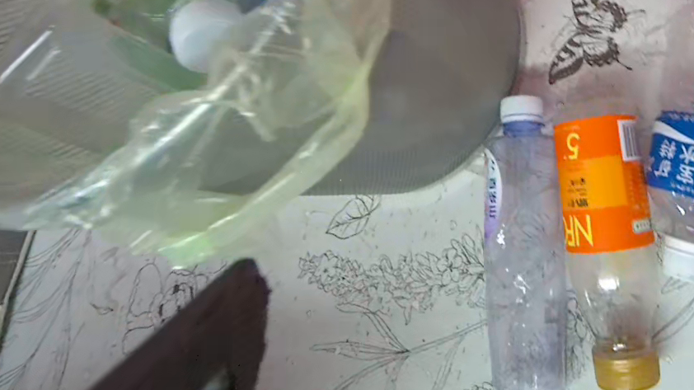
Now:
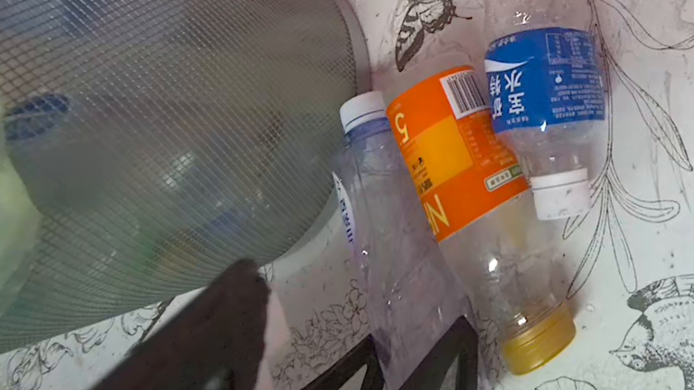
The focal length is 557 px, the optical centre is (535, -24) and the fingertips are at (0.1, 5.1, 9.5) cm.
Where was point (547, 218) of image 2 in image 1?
[668, 274]
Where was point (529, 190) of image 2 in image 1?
[660, 244]
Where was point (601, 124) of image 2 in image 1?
out of view
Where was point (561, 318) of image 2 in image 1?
[652, 361]
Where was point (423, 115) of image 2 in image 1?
[595, 145]
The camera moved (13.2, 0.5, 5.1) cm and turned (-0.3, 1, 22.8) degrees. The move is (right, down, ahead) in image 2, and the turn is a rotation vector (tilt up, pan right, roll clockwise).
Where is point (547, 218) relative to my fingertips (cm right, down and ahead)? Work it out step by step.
Same point in image 1: (668, 274)
Lens distortion: small
Corrected for the turn = (668, 274) rotated by (0.3, -1, -22.8) degrees = (761, 196)
Disparity in x = 761 − 547 = 214 px
Pixels from centre = 761 − 535 = 226 px
Depth = (focal length × move right − pixels from centre × move ahead) / disparity = (557 × 13.2 − 226 × 5.1) / 214 = (7352.4 − 1152.6) / 214 = 6199.8 / 214 = 29.0 cm
Right of the camera ≈ 0.6 cm
Down from the camera ≈ 11.7 cm
Offset = (right, down, depth) − fingertips = (0.6, 11.7, 29.0) − (0.1, 5.1, 9.5) = (0.5, 6.6, 19.5) cm
Would the fingertips close on that exact spot? no
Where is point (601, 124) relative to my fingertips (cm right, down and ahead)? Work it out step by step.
Same point in image 1: out of view, so can't triangulate
Estimated depth ≈ 30.3 cm
Right of the camera ≈ 3.6 cm
Down from the camera ≈ 7.5 cm
Offset = (right, down, depth) − fingertips = (3.6, 7.5, 30.3) − (0.1, 5.1, 9.5) = (3.5, 2.4, 20.8) cm
Would the fingertips close on that exact spot? no
